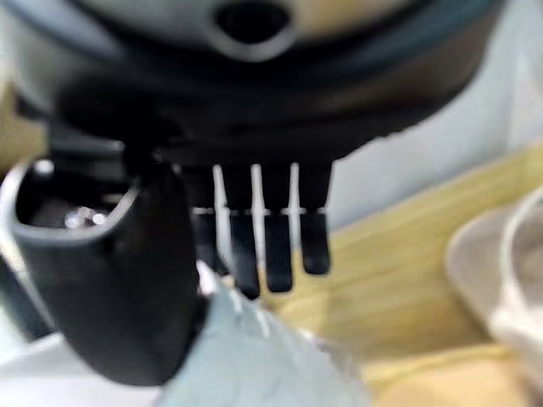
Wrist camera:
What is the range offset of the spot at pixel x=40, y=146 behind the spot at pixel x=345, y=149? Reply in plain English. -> My estimate is 131 mm.
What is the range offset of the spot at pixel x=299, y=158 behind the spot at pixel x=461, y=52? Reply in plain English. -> My estimate is 26 mm.
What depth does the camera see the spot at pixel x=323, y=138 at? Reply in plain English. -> I'd say 66 mm.
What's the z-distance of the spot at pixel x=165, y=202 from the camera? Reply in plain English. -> That's 61 mm.
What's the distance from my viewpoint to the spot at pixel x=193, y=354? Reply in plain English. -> It's about 78 mm away.
